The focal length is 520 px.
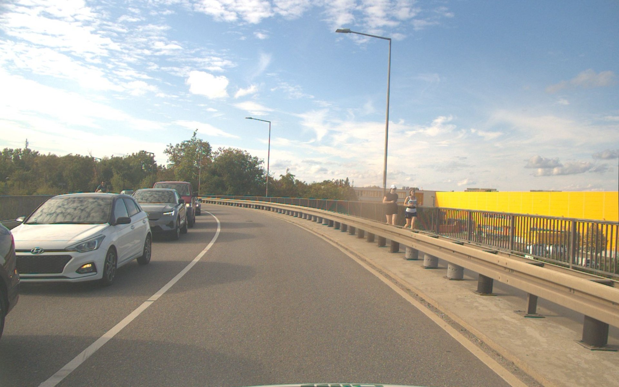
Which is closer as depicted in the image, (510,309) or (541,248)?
(510,309)

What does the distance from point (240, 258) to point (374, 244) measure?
412 centimetres

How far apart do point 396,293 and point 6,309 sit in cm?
518

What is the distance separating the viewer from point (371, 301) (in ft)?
24.5

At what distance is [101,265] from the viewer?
8179 millimetres

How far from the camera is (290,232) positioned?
20.0 meters

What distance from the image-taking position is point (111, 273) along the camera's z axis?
841 cm

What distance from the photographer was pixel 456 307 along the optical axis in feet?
22.1

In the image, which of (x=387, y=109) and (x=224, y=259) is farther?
(x=387, y=109)

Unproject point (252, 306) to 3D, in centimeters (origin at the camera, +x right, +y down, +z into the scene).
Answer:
(-84, 151, 706)

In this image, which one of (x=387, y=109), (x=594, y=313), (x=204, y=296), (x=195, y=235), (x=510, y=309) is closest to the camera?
(x=594, y=313)

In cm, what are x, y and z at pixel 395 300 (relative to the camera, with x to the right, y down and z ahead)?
(117, 152, 756)

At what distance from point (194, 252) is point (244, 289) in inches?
215

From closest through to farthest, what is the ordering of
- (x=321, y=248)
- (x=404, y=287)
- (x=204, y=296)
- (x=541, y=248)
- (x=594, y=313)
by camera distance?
(x=594, y=313) < (x=204, y=296) < (x=404, y=287) < (x=541, y=248) < (x=321, y=248)

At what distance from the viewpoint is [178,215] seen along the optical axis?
16.4 metres

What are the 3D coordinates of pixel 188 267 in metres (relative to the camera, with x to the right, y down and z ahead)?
(-2.58, 1.51, 10.66)

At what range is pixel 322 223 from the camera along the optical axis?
79.4 ft

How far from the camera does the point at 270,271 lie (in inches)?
402

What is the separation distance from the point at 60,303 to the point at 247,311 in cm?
279

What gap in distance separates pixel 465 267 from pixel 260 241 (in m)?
8.67

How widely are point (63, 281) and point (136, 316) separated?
2.15 meters

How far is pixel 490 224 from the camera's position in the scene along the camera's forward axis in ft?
45.1
